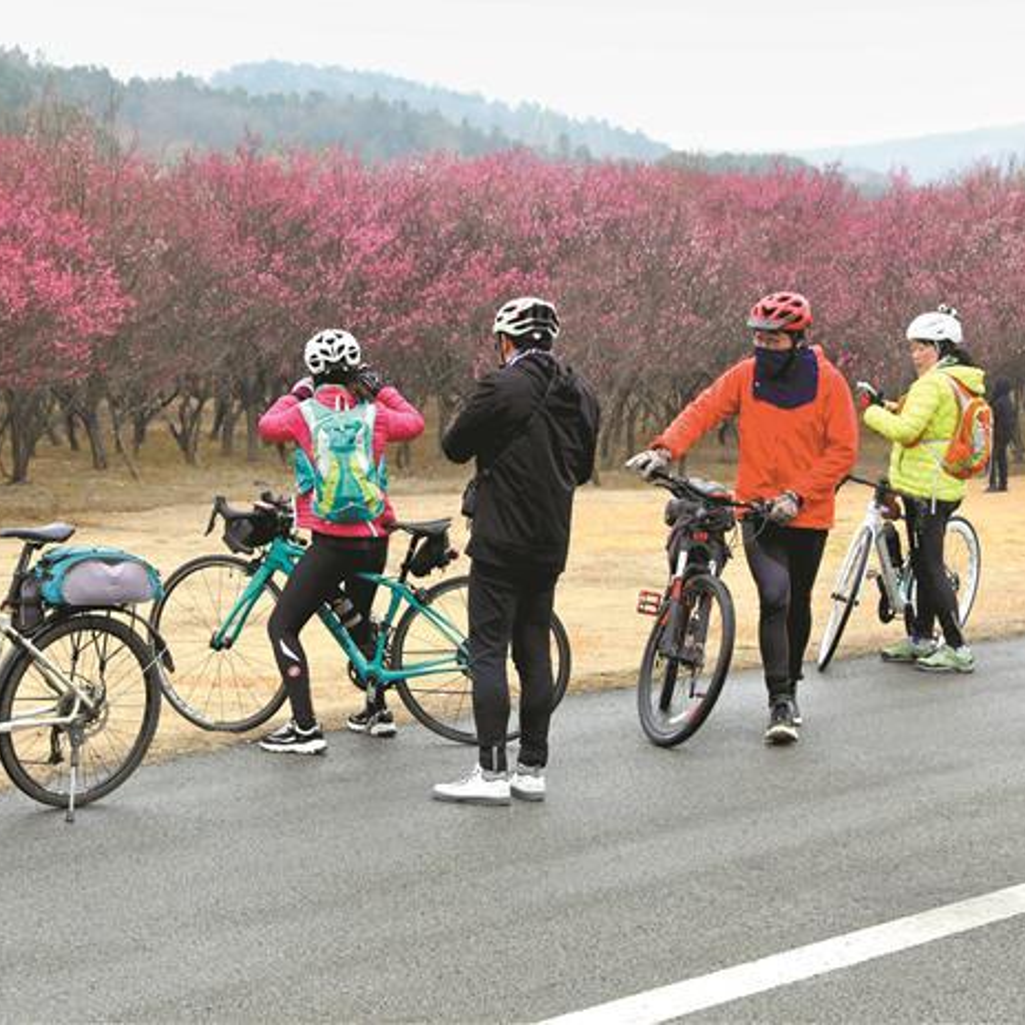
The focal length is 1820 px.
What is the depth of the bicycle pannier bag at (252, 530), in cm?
863.3
